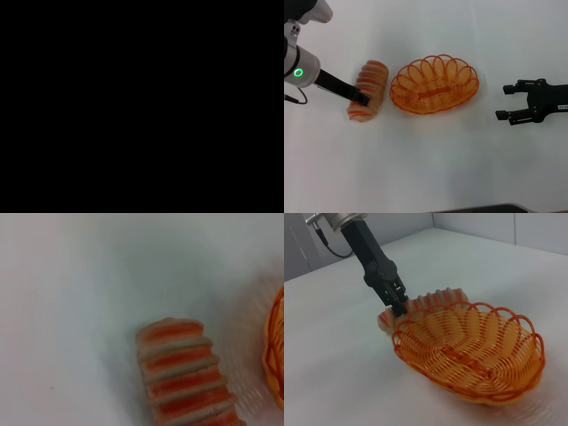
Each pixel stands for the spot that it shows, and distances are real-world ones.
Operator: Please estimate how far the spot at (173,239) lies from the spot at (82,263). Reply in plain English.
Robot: The actual distance between the spot at (173,239) and the spot at (82,263) is close to 3.7 inches.
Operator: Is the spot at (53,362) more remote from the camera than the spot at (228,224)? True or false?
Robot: false
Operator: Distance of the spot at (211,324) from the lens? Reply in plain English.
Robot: The distance from the camera to the spot at (211,324) is 9.6 inches.
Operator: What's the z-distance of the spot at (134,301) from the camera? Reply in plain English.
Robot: The distance between the lens and the spot at (134,301) is 9.2 inches.
